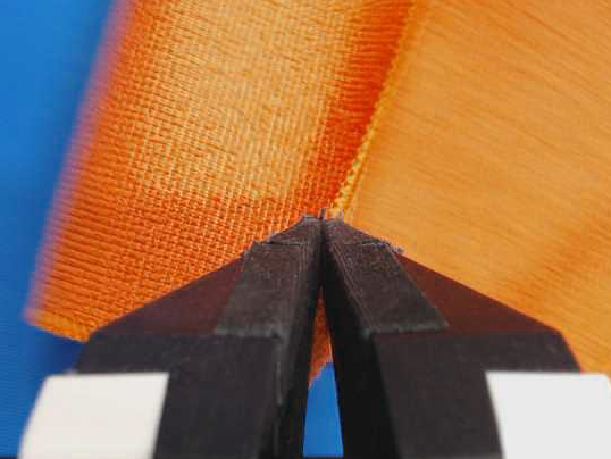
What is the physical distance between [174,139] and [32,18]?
2.24 inches

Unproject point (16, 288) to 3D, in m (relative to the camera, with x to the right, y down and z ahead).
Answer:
(-0.077, 0.016, 0.191)

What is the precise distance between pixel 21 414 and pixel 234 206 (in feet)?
0.253

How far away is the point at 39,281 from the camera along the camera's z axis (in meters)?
0.192

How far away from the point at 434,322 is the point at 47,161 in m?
0.143

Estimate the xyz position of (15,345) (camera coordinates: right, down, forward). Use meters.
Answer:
(-0.076, 0.031, 0.188)

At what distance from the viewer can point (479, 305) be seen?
0.089 m

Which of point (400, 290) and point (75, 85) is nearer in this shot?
point (400, 290)

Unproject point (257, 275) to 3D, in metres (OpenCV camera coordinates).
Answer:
(-0.007, 0.007, 0.105)

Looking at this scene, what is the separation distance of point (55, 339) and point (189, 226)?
0.047 m

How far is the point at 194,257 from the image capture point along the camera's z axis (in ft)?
0.601

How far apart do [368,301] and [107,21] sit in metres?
0.139

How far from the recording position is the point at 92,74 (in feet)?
0.645

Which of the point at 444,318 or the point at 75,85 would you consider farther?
the point at 75,85

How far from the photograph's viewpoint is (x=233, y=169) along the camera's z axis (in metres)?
0.185

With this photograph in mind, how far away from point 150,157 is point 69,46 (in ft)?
0.143

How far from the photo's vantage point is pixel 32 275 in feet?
0.629

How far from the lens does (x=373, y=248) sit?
0.120 meters

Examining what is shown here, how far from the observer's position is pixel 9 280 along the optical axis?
191 millimetres

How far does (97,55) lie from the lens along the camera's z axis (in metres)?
0.197

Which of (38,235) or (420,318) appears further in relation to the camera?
(38,235)
